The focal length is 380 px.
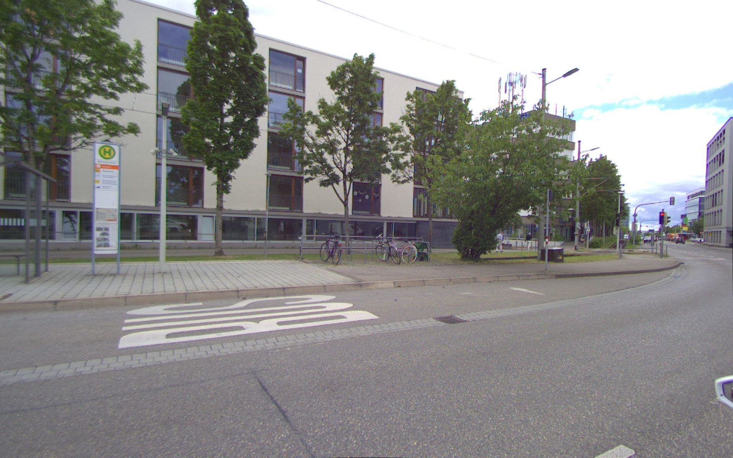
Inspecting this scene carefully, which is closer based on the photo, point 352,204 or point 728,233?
point 352,204

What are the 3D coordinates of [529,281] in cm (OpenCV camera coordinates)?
(485, 145, 1137)

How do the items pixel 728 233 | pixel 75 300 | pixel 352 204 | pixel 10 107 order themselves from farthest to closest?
1. pixel 728 233
2. pixel 352 204
3. pixel 10 107
4. pixel 75 300

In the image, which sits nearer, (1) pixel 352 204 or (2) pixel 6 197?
(2) pixel 6 197

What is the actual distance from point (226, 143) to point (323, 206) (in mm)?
10559

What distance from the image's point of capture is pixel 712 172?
69.9 metres

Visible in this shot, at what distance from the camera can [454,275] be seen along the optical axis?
36.6ft

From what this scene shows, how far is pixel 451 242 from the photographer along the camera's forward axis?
16.6 meters

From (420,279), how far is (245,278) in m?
4.61

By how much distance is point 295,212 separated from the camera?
81.8 feet

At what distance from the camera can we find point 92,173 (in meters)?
8.99

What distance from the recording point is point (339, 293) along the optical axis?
8.51 metres

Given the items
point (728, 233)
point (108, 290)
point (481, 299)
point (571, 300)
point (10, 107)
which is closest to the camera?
point (108, 290)

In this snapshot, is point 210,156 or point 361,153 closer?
point 210,156

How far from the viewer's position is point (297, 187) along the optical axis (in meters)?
28.5

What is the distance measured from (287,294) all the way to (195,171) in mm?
20654

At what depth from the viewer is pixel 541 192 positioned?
1420 cm

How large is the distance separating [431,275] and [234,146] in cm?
1134

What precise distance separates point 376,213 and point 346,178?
5.23m

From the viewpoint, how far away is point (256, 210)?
2359 centimetres

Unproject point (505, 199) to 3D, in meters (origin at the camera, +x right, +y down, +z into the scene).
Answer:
(5.85, -1.33, 16.15)

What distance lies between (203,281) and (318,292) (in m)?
2.60

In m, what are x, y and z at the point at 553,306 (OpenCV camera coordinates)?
(3.89, 1.53, 7.95)
